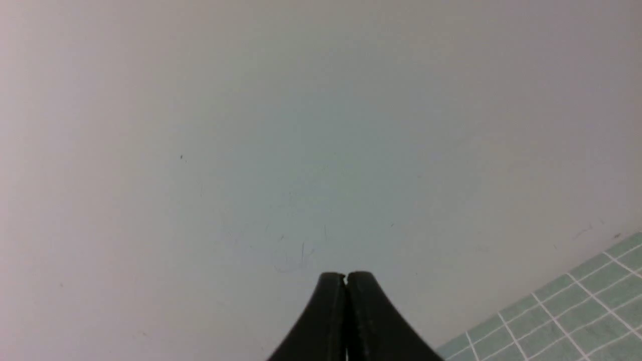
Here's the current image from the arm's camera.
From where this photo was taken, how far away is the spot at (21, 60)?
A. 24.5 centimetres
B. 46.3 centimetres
B.

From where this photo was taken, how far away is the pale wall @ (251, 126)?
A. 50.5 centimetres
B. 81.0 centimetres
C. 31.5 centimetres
A.

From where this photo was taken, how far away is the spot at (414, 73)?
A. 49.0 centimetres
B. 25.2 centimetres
A.

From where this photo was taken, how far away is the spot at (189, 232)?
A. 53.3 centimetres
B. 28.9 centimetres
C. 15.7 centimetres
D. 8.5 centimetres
A.

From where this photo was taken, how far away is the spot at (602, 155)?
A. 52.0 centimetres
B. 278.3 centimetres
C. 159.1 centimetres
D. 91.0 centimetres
A.

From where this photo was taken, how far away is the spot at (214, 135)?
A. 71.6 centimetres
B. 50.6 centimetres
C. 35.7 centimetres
B.

